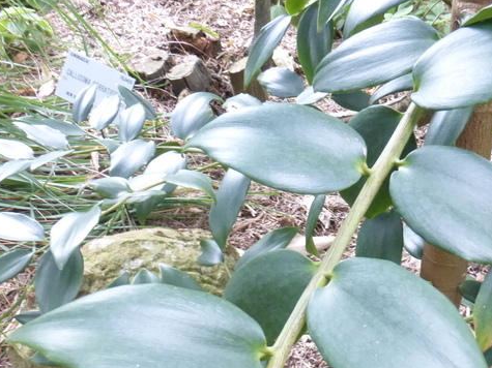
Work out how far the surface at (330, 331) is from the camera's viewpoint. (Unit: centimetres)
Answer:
37.7 cm.
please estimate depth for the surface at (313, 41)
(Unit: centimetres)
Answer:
61.6 cm.
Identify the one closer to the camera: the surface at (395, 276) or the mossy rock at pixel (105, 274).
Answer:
The surface at (395, 276).
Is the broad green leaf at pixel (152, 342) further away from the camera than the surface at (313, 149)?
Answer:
No.
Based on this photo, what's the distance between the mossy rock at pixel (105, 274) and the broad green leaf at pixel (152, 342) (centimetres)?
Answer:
62.1 cm.
